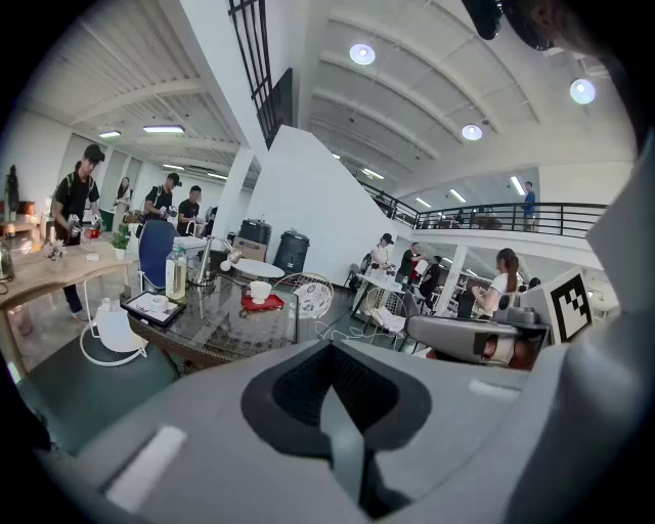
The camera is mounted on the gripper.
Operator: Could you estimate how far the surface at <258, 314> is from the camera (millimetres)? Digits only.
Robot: 637
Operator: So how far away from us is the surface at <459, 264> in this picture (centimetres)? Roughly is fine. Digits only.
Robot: 362
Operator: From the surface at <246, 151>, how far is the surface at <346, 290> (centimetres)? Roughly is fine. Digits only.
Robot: 384
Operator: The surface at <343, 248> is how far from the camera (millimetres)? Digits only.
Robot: 3854
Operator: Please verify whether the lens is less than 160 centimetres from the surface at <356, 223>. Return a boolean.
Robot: false
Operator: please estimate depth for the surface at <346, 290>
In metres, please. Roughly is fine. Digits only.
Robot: 4.01
